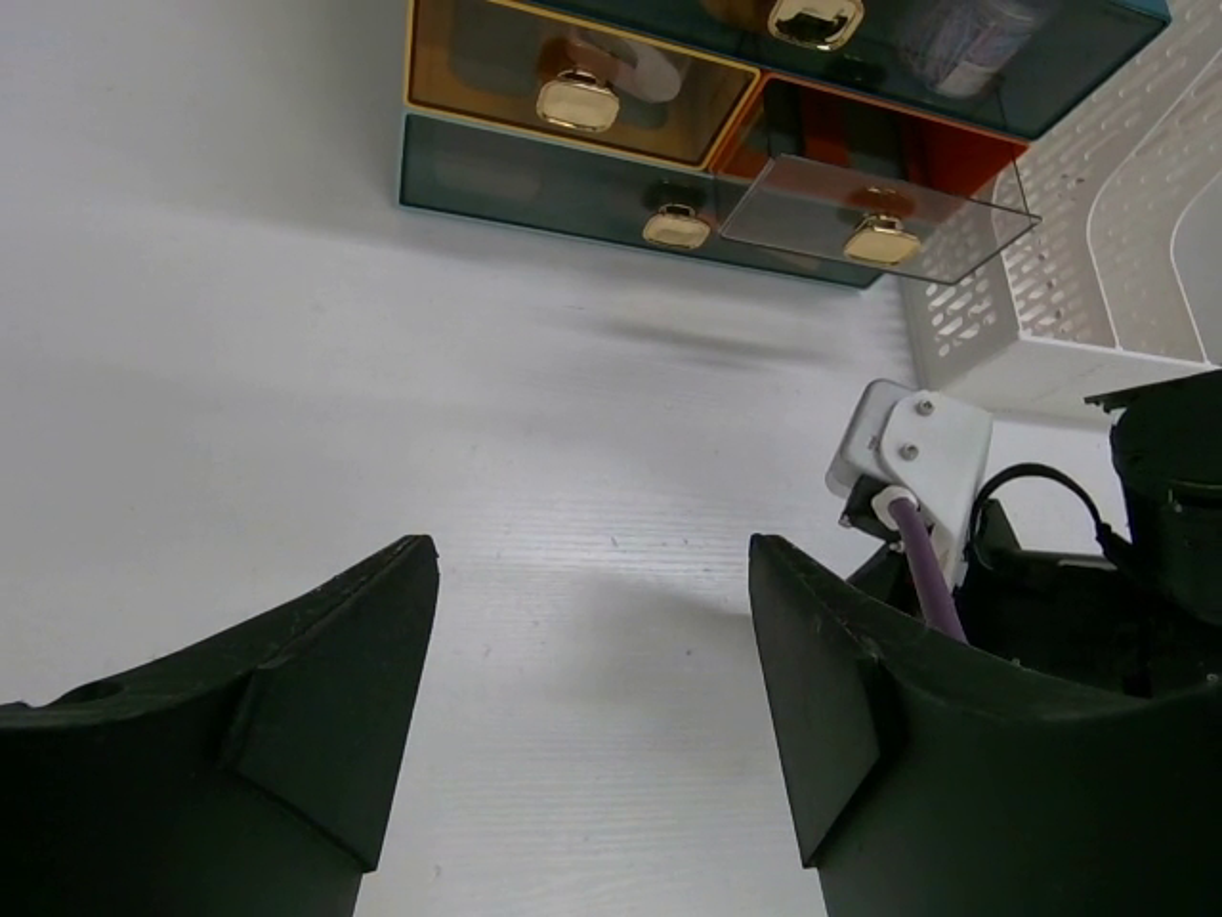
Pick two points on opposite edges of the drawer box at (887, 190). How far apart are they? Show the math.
True size ≈ 17.3 cm
Endpoints: (719, 151), (1035, 225)
Size in pixels = √((1035 - 719)² + (225 - 151)²) = 325 px
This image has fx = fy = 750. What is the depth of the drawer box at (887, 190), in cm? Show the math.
Distance = focal length · true size / size in pixels = 750 · 17.3 / 325 = 39.9 cm
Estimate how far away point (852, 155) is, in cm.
44.8
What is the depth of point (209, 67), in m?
0.436
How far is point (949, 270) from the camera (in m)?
0.433
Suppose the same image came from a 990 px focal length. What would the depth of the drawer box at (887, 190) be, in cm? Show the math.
Distance = focal length · true size / size in pixels = 990 · 17.3 / 325 = 52.7 cm
